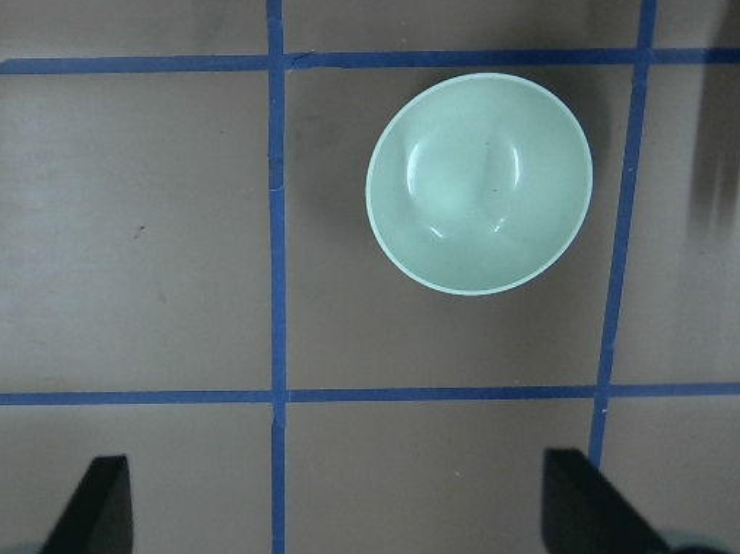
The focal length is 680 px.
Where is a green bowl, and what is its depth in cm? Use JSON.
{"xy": [480, 172], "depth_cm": 45.4}
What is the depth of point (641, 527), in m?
0.11
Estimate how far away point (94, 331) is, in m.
0.49
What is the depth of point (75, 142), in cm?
45.4
